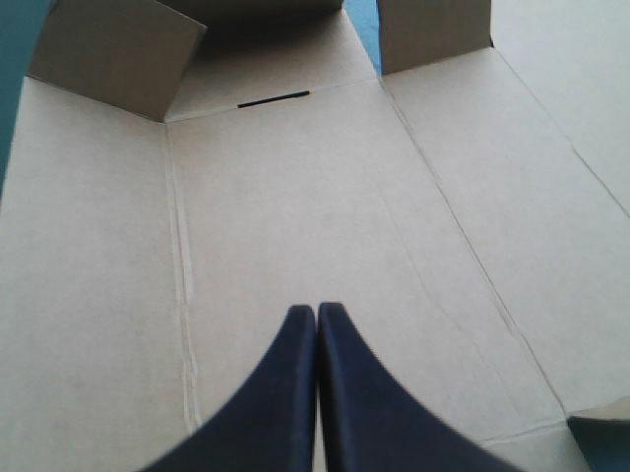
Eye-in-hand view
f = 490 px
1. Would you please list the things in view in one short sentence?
In view are an unfolded cardboard box, a blue-green surface beneath it, and a dark gripper at the bottom edge.
2. For the surface at (305,354) and the box @ (295,197), which is farther from the camera? Reply in plain English.
The box @ (295,197) is more distant.
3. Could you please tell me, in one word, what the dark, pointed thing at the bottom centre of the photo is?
Gripper
4. What's the distance between the surface at (219,254) and the box @ (295,197)? (Unit: inches) Reply in plain English.
I'd say 2.6 inches.
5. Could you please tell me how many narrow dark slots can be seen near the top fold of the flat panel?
There is one narrow dark slot near the top fold.
6. How far is the surface at (312,173) from where the picture was taken? (Unit: inches) Reply in plain English.
It's about 14.0 inches away.
